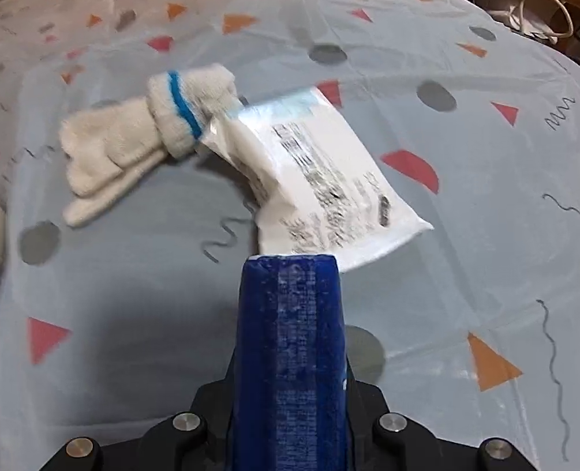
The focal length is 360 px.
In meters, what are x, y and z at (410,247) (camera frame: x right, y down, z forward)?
(0.062, 0.005, 0.176)

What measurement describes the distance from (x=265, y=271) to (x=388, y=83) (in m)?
0.212

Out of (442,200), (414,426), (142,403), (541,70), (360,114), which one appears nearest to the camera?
(414,426)

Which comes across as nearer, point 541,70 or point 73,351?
point 73,351

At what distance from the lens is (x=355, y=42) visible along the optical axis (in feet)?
0.894

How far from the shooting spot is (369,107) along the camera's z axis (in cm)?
23.0

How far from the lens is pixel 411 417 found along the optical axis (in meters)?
0.133

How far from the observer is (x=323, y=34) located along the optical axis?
274mm

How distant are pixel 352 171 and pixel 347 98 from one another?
93 mm

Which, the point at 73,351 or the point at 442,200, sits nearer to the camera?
the point at 73,351

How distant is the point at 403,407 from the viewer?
0.136 m

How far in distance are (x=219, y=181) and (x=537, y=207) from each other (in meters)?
0.202

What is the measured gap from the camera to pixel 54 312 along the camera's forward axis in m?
0.157

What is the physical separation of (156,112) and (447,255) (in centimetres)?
17.4

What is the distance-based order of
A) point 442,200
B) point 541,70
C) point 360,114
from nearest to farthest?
point 442,200, point 360,114, point 541,70

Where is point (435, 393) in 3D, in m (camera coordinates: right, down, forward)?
(0.066, 0.070, 0.138)

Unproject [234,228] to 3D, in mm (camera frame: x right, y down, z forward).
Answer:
(-29, -4, 185)

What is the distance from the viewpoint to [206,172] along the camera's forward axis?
0.204 metres

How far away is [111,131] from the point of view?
0.586ft

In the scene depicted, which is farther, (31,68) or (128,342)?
(31,68)

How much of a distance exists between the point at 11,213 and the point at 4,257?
0.034m

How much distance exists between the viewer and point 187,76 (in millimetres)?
180

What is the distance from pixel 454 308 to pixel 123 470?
155mm
